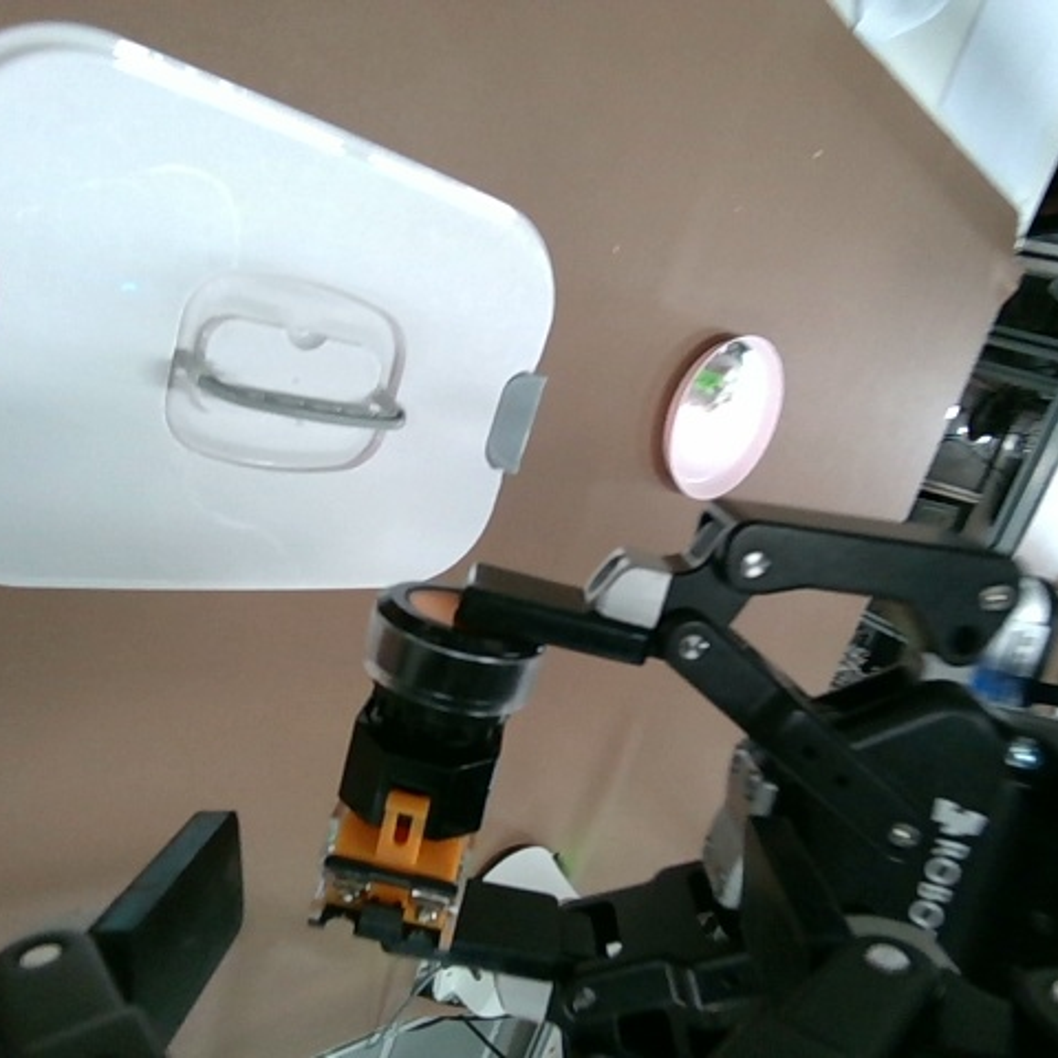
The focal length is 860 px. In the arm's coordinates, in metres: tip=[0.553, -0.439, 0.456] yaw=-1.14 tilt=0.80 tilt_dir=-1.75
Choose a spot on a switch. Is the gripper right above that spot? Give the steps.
Switch: at (426, 748)
Going straight down, the gripper lands at: (455, 826)
Error right in the image ≈ 0.001 m
Error up in the image ≈ 0.014 m
Image right, in the arm's axes = (cos(yaw), sin(yaw)) = (cos(-1.14), sin(-1.14)) = (0.418, -0.909)
Image up, in the arm's axes = (-sin(yaw), cos(yaw)) = (0.909, 0.418)
Move = error right × image right + error up × image up = 0.001 × (0.418, -0.909) + 0.014 × (0.909, 0.418) = (0.013, 0.005) m
Target = tip + move = (0.553, -0.439) + (0.013, 0.005) = (0.566, -0.434) m
Length of the move = √(0.013² + 0.005²) = 0.014 m
Lined up (within 0.02 m)? 0.014 < 0.02, so yes
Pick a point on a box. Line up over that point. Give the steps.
Box: at (98, 419)
Going straight down, the gripper lands at: (455, 826)
Error right in the image ≈ 0.015 m (measured parallel to the ground, though from here the point appears left of the landing spot)
Error up in the image ≈ 0.000 m
Image right, in the arm's axes = (cos(yaw), sin(yaw)) = (cos(-1.14), sin(-1.14)) = (0.418, -0.909)
Image up, in the arm's axes = (-sin(yaw), cos(yaw)) = (0.909, 0.418)
Move = error right × image right + error up × image up = 0.015 × (0.418, -0.909) + 0.000 × (0.909, 0.418) = (0.006, -0.014) m
Target = tip + move = (0.553, -0.439) + (0.006, -0.014) = (0.559, -0.453) m
Length of the move = √(0.006² + (-0.014)²) = 0.015 m
Lined up before the move (within 0.02 m)? 0.015 < 0.02, so yes
